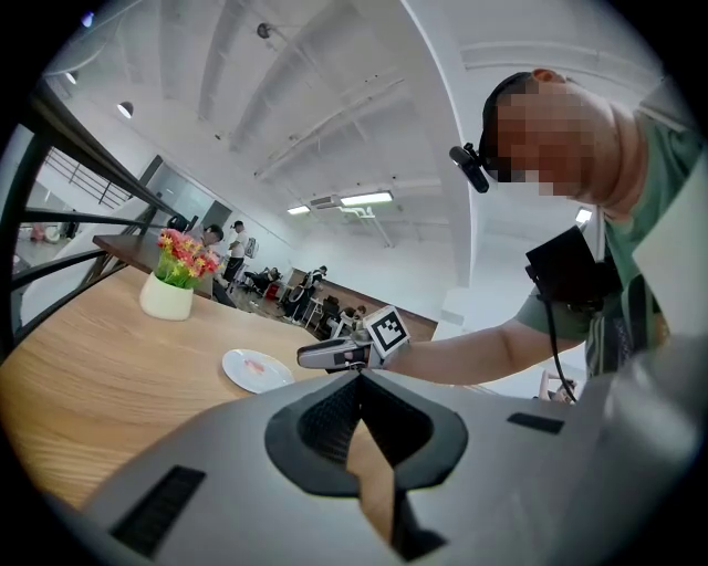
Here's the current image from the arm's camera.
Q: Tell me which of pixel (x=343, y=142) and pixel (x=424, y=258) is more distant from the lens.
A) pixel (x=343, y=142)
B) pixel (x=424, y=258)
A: B)
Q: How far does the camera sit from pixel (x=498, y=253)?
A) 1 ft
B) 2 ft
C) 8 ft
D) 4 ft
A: C)
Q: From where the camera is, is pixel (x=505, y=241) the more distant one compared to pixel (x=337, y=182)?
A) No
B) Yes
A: A)
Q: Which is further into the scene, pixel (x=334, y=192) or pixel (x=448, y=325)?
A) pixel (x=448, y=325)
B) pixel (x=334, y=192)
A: B)
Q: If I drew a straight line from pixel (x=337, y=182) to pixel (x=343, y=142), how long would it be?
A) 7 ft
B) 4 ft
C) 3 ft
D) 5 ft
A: B)
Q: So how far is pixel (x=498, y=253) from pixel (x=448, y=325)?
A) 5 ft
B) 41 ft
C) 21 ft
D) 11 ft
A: A)
